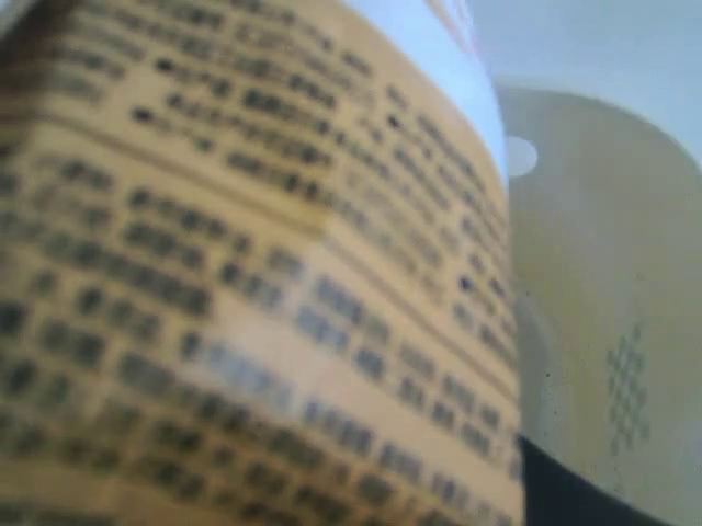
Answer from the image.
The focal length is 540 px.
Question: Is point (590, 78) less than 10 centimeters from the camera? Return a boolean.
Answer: False

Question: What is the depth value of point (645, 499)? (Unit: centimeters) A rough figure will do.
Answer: 18 centimeters from the camera.

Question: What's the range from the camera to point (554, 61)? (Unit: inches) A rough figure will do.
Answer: 8 inches from the camera.

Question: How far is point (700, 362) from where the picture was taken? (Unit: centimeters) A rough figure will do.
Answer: Approximately 16 centimeters.

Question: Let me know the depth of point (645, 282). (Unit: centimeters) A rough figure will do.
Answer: It's about 20 centimeters away.

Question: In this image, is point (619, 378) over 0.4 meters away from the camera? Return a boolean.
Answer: False

